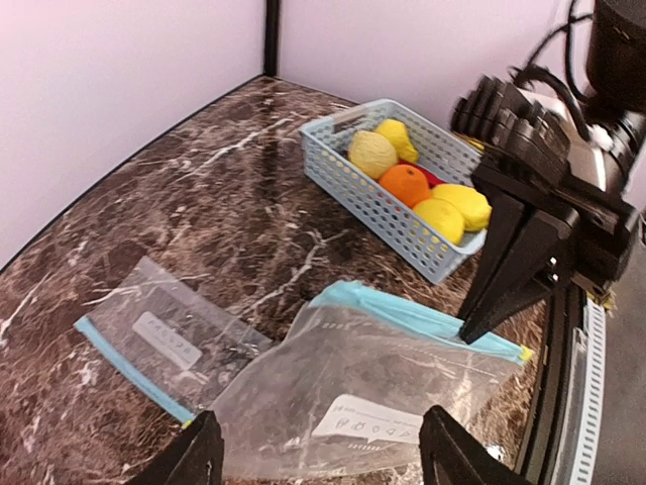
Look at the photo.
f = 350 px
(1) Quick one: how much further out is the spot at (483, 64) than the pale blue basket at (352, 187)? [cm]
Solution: Along the optical axis, the spot at (483, 64) is offset behind the pale blue basket at (352, 187) by 12.2 centimeters.
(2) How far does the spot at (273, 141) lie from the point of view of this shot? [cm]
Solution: The spot at (273, 141) sits 59.4 centimeters from the camera.
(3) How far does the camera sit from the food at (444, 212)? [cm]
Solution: In camera coordinates, the food at (444, 212) has a depth of 40.8 centimeters.
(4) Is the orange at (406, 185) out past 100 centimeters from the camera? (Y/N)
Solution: N
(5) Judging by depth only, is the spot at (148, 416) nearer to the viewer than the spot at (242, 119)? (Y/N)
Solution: Y
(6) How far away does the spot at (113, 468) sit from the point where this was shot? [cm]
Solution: The camera sees the spot at (113, 468) at a depth of 25.2 centimeters.
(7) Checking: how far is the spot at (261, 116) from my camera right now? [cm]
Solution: The distance from the camera to the spot at (261, 116) is 64.7 centimeters.
